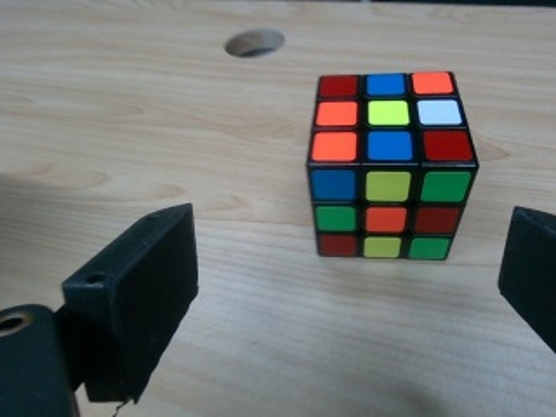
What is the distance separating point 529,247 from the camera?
0.082 m

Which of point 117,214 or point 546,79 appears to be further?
point 546,79

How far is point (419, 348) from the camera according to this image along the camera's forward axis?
0.436 feet

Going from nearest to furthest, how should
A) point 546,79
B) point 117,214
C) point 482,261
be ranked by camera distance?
1. point 482,261
2. point 117,214
3. point 546,79

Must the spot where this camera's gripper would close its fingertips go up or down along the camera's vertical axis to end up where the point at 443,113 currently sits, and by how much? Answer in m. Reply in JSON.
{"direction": "up", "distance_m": 0.042}

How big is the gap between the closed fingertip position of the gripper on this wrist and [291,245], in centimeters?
6.3

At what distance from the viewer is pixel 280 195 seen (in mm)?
194

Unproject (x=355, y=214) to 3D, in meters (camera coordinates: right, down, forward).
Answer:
(0.029, 0.002, 0.138)

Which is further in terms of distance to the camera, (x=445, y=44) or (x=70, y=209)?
(x=445, y=44)

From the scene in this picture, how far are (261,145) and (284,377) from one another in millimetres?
132

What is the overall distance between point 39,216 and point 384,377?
0.629ft

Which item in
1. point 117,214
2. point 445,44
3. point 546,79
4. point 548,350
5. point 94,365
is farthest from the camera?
point 445,44

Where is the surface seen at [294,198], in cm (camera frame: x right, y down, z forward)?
(0.9, -0.5, 19.0)

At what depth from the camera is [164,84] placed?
28.5 cm

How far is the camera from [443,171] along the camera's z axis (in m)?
0.116

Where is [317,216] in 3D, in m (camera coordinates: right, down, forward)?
(0.015, 0.003, 0.143)

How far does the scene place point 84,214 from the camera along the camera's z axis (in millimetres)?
207

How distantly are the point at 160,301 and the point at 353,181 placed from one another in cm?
7.3

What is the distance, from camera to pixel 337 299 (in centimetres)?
15.1

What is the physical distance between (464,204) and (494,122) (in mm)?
109

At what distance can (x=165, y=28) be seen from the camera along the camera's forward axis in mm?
352

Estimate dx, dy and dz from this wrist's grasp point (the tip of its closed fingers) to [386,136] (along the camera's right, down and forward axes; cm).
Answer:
(1.9, -3.3, 1.6)

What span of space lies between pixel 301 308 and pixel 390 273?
0.130ft

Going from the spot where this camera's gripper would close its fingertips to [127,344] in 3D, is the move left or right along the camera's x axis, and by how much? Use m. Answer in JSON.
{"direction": "left", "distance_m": 0.045}

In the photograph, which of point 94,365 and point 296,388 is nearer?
point 94,365

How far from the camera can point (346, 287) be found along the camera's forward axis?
154mm

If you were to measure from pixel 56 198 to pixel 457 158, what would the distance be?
0.680 ft
